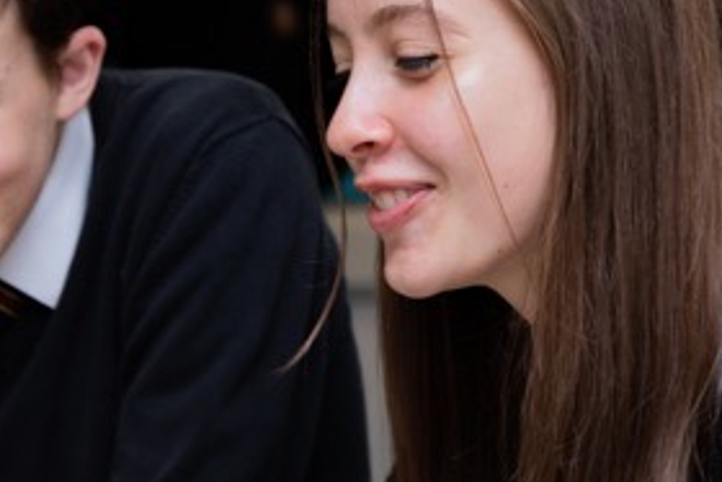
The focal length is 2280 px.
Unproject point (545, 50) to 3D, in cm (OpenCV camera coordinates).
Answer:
(10, -10, 124)

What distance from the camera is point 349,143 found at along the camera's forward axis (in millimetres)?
1266

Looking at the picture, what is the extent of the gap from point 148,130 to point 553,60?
617 mm

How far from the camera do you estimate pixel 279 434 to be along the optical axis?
166 cm

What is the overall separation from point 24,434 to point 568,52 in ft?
2.21

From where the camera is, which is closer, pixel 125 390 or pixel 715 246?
pixel 715 246

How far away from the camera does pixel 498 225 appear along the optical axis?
127cm

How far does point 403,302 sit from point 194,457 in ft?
0.88

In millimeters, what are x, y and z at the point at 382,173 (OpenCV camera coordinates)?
(12, -37, 1276)

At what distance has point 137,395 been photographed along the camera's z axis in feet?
5.47

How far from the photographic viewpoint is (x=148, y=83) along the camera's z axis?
187cm

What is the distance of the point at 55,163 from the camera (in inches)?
69.6

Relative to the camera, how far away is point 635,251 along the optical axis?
48.9 inches

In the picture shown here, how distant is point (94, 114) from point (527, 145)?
66 cm

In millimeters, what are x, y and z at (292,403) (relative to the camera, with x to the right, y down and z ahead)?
(-51, 122, 1707)

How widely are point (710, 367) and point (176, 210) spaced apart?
23.3 inches

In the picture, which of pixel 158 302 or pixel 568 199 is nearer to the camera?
pixel 568 199

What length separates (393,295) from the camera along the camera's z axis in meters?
1.42

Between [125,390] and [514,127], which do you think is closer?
[514,127]

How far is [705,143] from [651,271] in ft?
0.25

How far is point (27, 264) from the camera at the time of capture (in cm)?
175
